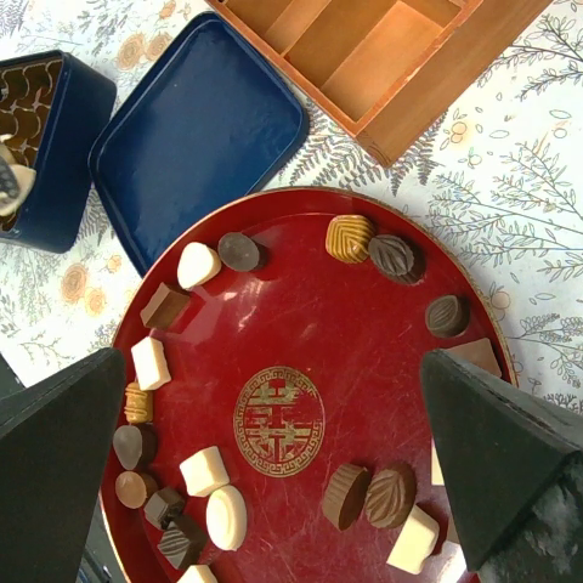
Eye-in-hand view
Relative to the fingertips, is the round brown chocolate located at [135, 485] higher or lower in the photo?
Lower.

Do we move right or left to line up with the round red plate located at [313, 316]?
Right.

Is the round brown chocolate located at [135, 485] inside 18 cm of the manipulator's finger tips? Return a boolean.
False

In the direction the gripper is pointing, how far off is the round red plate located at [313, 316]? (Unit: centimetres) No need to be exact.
13 cm.

